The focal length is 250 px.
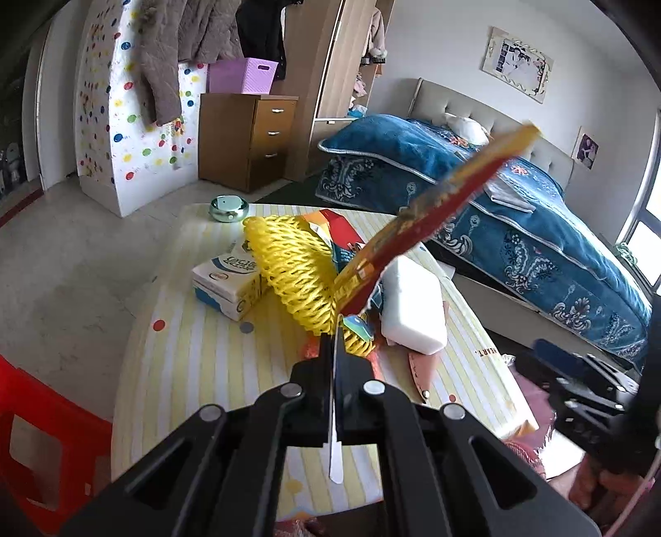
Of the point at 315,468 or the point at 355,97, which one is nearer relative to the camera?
the point at 315,468

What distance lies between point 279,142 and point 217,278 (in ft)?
4.64

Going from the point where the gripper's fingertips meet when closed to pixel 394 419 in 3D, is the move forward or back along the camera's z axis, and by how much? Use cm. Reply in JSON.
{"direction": "back", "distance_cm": 6.9}

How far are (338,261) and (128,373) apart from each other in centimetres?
23.1

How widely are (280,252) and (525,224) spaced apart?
0.61 m

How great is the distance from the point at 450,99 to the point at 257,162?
1.88 metres

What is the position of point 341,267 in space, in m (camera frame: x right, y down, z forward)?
(0.010, -0.010, 0.222)

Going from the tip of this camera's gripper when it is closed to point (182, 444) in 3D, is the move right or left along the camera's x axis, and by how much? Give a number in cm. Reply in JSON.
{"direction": "left", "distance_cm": 4.0}

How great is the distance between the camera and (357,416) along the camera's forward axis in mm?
70

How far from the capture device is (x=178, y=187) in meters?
1.29

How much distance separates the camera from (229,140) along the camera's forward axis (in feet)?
3.92

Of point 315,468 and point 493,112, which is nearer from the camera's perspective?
point 315,468

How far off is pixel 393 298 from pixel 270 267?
0.386 ft

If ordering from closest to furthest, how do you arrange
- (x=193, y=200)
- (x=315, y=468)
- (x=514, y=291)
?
(x=315, y=468) < (x=514, y=291) < (x=193, y=200)

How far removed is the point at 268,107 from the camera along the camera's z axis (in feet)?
3.61

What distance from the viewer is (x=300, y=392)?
0.07 meters

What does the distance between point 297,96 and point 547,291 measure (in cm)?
159.6

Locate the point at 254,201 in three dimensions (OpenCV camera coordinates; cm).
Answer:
(-41.3, -42.3, 130.8)

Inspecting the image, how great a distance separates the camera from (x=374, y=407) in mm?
72

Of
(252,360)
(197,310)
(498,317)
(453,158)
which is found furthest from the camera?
(498,317)

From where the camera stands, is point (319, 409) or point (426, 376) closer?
point (319, 409)

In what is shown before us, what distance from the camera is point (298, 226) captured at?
256 millimetres

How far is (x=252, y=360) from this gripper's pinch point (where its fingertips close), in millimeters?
121

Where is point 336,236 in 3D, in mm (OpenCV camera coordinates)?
(7, -45, 271)

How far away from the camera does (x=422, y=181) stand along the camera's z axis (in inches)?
21.88

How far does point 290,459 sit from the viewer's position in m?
0.16

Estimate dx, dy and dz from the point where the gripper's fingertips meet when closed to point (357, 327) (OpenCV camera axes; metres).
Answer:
(0.025, 0.007, 0.086)
